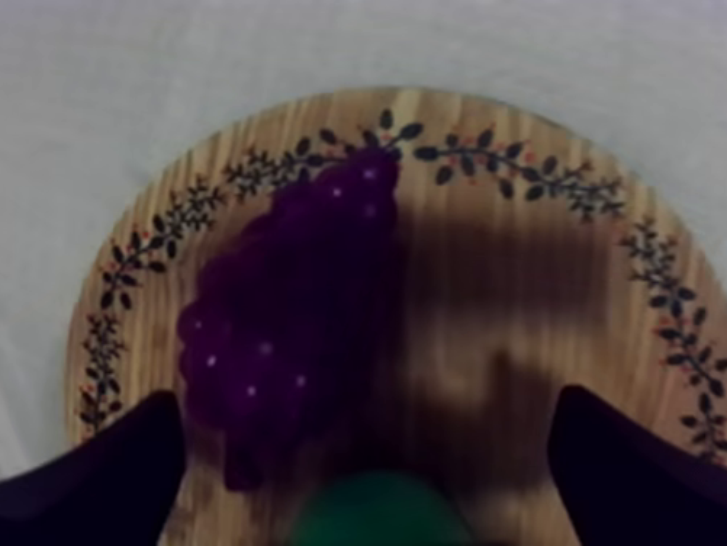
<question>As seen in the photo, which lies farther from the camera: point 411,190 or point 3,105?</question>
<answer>point 3,105</answer>
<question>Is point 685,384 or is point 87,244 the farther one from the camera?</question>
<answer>point 87,244</answer>
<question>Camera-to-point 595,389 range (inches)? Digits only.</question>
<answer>8.3</answer>
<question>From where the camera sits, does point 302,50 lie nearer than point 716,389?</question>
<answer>no</answer>
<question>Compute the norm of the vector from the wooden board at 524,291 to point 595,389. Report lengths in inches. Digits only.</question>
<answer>2.0</answer>
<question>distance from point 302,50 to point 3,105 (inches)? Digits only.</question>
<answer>7.3</answer>
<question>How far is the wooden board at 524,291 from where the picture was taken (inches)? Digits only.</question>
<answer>8.3</answer>
